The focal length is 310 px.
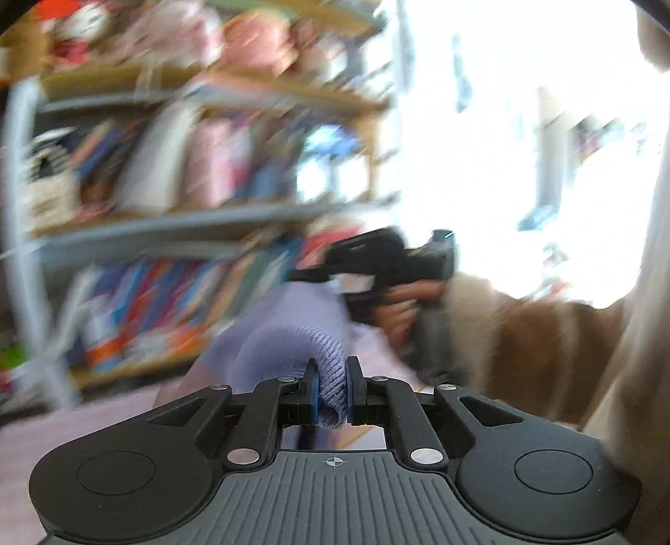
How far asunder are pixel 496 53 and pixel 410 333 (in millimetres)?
2999

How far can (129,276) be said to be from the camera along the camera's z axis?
0.53 meters

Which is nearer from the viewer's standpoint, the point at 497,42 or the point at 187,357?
the point at 187,357

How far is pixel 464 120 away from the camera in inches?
67.29

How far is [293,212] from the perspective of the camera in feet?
2.62

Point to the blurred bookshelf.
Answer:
[176,218]

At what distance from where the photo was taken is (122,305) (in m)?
0.53

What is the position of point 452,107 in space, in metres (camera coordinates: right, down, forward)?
(0.728, -1.139, 1.634)

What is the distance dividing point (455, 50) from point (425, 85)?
0.62 m

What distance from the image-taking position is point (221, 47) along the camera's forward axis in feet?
1.45

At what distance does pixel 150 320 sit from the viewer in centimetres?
57.1

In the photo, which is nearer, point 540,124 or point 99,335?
point 99,335

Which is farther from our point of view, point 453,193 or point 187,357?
point 453,193

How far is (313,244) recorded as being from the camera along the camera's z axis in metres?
0.83

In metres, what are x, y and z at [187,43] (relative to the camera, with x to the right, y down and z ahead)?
(-0.271, -0.446, 0.389)

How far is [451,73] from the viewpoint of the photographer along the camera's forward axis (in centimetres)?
161.1

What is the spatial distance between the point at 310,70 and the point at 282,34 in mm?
121

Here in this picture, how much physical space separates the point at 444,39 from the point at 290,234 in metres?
1.93
